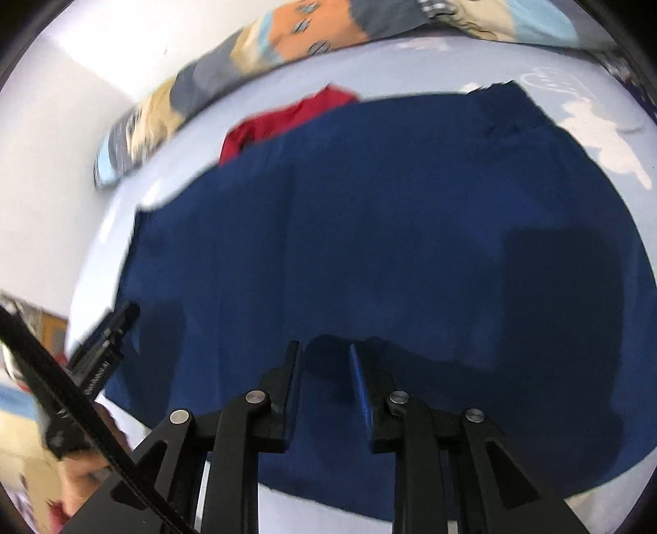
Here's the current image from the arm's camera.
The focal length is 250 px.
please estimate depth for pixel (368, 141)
Around 6.2 inches.
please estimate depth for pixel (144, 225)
Around 11.4 inches.
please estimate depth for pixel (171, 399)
Around 7.0 inches.
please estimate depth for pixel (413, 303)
Around 4.6 inches.
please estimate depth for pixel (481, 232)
Around 4.3 inches.
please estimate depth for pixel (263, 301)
Around 6.3 inches.
